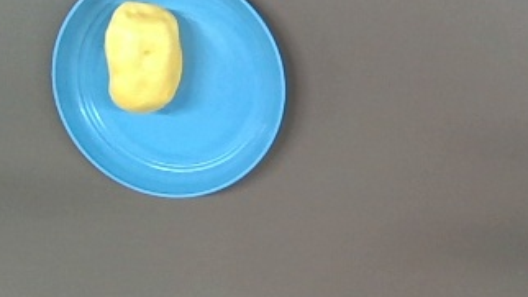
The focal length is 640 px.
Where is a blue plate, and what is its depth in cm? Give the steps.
Pixel: (189, 150)
Edges: (53, 81), (284, 81)
Apparent span = 284 − 53 = 231 px
True span ≈ 19.9 cm
Depth = focal length × true span ÷ apparent span = 640 × 19.9 ÷ 231 = 55.1 cm
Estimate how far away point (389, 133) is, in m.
0.57
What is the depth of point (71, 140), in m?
0.57
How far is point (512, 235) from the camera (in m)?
0.59
